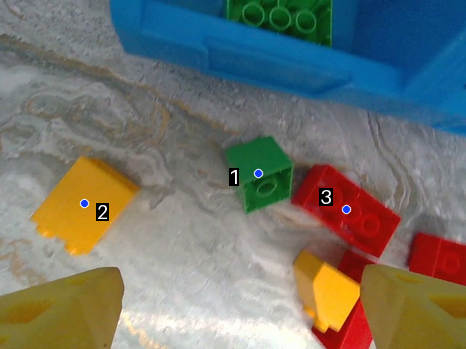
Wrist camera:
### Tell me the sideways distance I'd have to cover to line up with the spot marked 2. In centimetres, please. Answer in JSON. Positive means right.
{"right_cm": -7.6}

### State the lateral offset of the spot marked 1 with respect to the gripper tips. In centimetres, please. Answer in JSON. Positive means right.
{"right_cm": 1.0}

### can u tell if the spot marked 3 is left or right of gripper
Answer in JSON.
{"answer": "right"}

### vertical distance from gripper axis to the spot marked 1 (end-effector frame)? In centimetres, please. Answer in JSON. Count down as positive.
{"down_cm": -0.5}

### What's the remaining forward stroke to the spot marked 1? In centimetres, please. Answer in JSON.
{"answer_cm": 7.3}

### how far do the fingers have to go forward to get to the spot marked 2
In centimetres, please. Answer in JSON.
{"answer_cm": 4.9}

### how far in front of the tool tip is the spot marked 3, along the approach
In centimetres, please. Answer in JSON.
{"answer_cm": 8.6}

